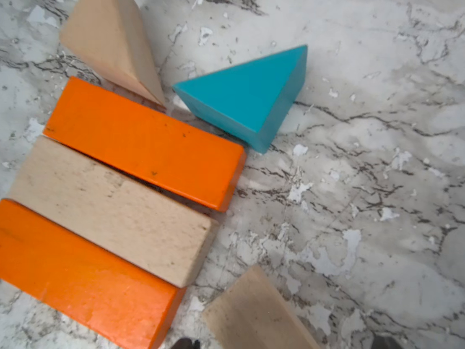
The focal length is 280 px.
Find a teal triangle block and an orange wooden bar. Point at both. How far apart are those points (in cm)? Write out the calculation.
Teal triangle block: pixel (243, 97), depth ≈ 10.9 cm
Orange wooden bar: pixel (164, 151), depth ≈ 12.1 cm
Gap across the image ≈ 3.9 cm
Depth gap = 12.1 - 10.9 = 1.2 cm
Distance = √(gap across the image² + depth gap²) = √(3.9² + 1.2²) = 4.1 cm
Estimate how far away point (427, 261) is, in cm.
12.7
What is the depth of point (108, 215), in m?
0.118
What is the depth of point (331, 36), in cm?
14.3
